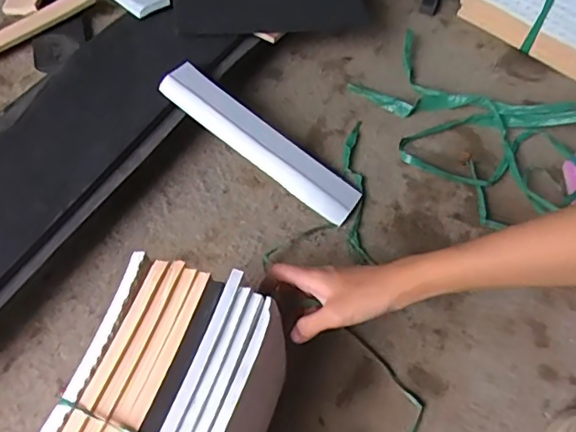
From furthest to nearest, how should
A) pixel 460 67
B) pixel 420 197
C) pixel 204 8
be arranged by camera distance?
pixel 460 67, pixel 204 8, pixel 420 197

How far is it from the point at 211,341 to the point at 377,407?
22.2cm

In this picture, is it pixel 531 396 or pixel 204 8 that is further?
pixel 204 8

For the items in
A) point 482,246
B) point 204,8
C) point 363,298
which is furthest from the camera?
point 204,8

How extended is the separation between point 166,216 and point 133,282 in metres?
0.23

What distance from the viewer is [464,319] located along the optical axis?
622 millimetres

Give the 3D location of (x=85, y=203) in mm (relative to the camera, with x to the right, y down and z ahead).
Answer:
(-222, -14, 590)

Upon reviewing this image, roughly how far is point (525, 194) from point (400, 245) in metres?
0.18

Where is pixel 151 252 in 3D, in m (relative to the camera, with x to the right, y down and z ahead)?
(-0.159, 0.043, 0.629)

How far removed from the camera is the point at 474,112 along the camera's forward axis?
81.3cm

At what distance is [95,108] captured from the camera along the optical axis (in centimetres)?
67.1

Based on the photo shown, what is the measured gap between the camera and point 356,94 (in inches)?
32.76

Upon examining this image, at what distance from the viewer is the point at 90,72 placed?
693 mm

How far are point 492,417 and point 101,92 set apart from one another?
0.58 metres

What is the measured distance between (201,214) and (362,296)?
293mm

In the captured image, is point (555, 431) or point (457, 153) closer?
point (555, 431)

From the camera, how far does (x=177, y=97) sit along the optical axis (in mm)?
687

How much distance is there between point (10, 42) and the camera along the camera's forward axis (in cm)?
78.9

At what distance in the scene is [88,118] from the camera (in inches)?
26.11

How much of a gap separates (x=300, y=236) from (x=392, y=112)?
26.1cm

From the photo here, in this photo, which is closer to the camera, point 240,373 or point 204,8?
point 240,373

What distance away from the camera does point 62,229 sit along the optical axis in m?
0.57

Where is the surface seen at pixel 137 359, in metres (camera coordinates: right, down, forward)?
(-0.113, 0.108, 0.406)
